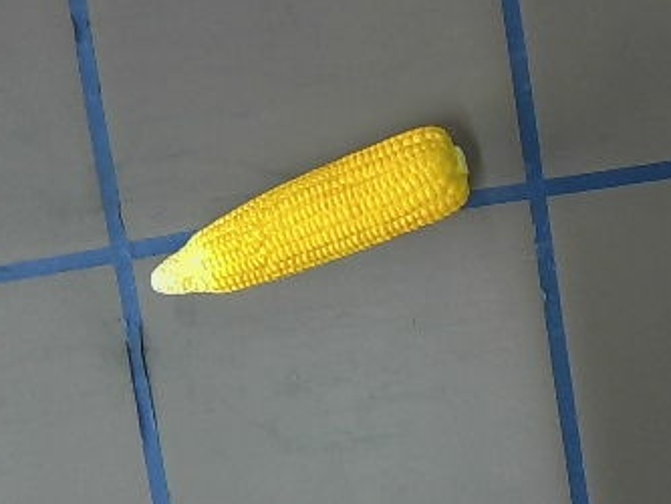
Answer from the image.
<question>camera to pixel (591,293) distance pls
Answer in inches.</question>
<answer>about 20.1 inches</answer>
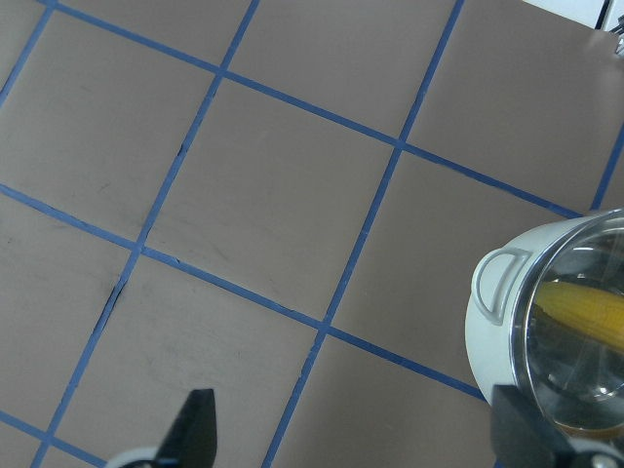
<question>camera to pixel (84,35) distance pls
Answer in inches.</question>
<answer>about 22.5 inches</answer>
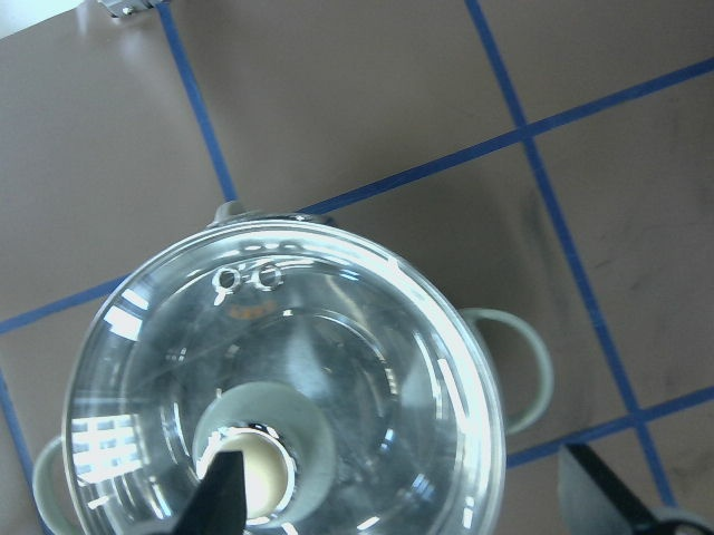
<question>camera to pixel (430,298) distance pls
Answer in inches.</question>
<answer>about 11.3 inches</answer>
